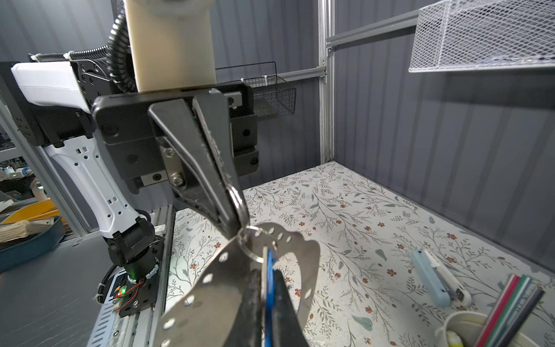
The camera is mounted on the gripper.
How much distance separates the camera from the spot at (482, 171) (inches)? Roughly is fine. Just the number.

18

What distance is the spot at (355, 165) from the camera at (inches)? Roughly is fine. Just the number.

33

Distance from camera: which is greater, the spot at (386, 193) or the spot at (425, 285)?

spot at (386, 193)

From where the camera is, is the spot at (111, 190) the more distant one compared to the spot at (46, 252)? Return a boolean.

false

In this picture, how far from the camera is the spot at (308, 118) (inches)? Roughly is fine. Just the number.

35

Judging from the image, how far is the spot at (308, 118) from the spot at (482, 171) (inches)? Roughly is fine. Just the number.

23

